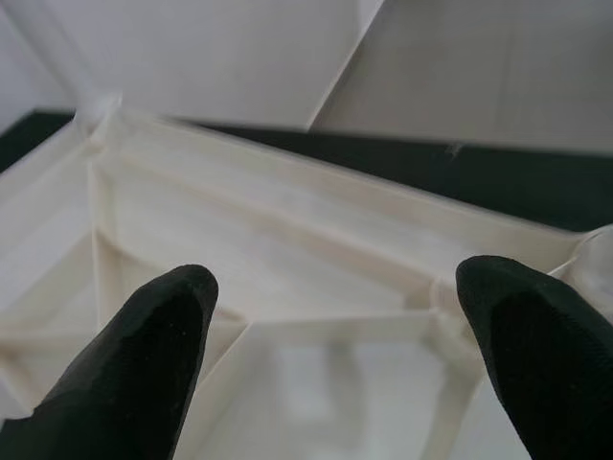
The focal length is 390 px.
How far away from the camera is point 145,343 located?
0.222 ft

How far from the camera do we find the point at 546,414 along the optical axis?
0.069 meters

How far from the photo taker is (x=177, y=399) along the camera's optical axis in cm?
7.4

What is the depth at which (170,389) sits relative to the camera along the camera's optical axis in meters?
0.071

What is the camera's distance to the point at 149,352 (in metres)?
0.068

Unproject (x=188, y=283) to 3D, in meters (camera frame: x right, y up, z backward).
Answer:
(-0.027, -0.012, -0.087)

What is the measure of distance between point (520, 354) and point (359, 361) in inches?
7.52

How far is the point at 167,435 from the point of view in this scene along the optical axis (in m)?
0.069

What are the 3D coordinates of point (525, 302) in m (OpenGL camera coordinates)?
(0.042, -0.014, -0.076)

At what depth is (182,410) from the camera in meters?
0.077

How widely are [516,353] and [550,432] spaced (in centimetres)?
1.4

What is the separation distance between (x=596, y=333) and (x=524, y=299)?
1.5cm

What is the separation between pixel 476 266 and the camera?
95mm

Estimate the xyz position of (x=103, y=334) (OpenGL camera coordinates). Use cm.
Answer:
(-3.6, -1.9, -6.9)

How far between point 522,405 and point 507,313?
0.018 meters

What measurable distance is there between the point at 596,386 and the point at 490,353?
0.087 ft

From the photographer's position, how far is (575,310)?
0.068m
